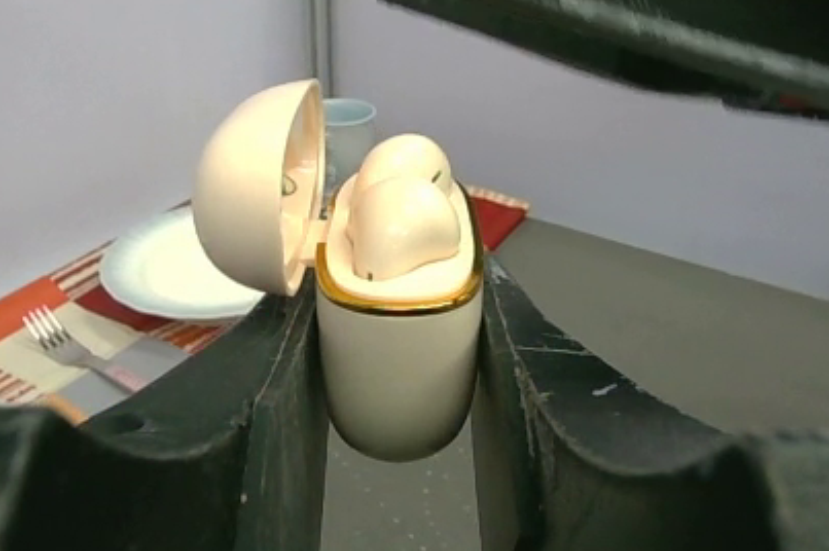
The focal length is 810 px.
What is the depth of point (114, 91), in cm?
81.0
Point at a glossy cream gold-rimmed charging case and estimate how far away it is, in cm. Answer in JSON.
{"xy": [400, 334], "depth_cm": 10.3}
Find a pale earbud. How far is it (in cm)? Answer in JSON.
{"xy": [406, 229], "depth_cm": 10.8}
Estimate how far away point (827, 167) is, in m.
0.742
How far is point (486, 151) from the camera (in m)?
0.951
